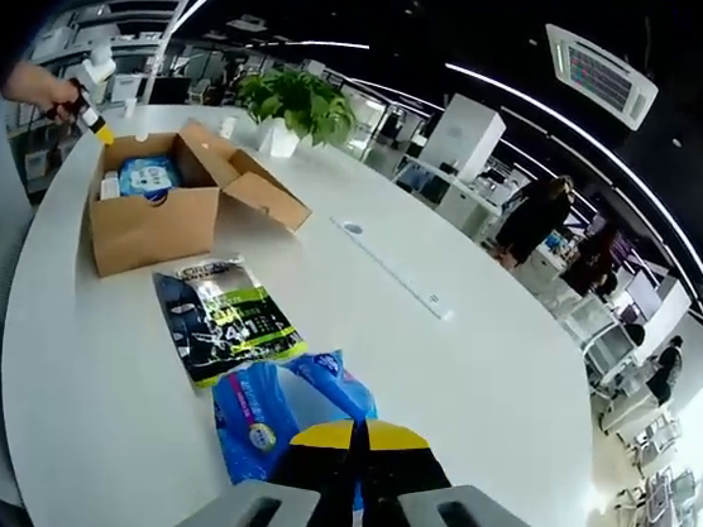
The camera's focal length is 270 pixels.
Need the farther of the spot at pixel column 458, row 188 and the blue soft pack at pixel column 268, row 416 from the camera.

spot at pixel column 458, row 188

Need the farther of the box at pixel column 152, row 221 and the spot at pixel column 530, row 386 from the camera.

spot at pixel column 530, row 386

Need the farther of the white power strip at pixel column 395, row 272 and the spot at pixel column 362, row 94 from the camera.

spot at pixel column 362, row 94

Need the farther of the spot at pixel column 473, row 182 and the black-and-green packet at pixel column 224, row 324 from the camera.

spot at pixel column 473, row 182

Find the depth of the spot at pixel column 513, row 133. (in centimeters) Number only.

495.7

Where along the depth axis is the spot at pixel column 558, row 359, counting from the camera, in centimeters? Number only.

49.4

